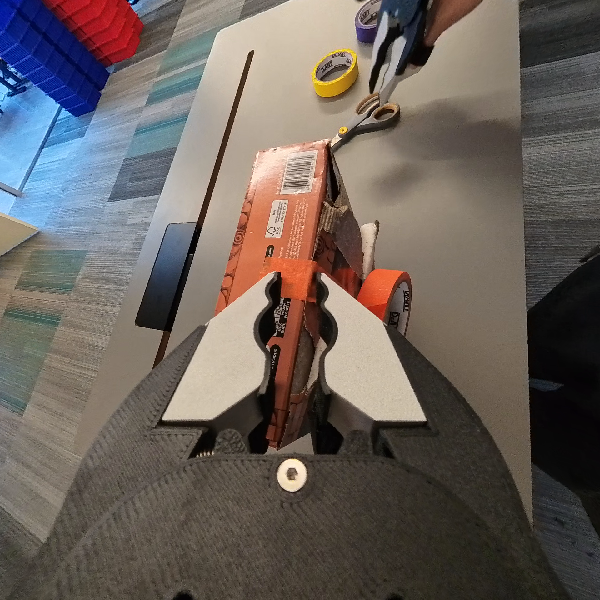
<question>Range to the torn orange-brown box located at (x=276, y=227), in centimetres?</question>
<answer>It's roughly 16.7 cm from the lens.</answer>
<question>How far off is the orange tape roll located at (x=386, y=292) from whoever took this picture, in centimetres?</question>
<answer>It's 20.6 cm away.</answer>
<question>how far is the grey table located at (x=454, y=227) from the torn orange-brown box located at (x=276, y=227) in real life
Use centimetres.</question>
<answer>About 33.2 cm.</answer>
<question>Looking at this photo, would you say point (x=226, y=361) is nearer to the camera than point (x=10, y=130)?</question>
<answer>Yep</answer>
